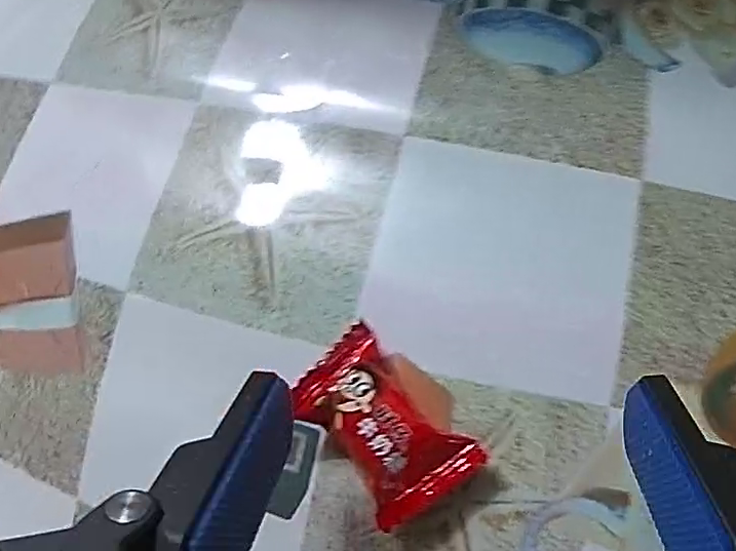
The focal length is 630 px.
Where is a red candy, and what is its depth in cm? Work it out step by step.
Position in the image: (410, 462)
Opposite edges: (314, 365), (440, 498)
Span in pixels = √((440 − 314)² + (498 − 365)²) = 183 px
Actual span ≈ 4.1 cm
Depth = focal length × actual span ÷ span in pixels = 630 × 4.1 ÷ 183 = 14.1 cm
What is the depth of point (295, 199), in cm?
16.9
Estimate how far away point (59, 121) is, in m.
0.182
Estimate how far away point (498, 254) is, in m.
0.162
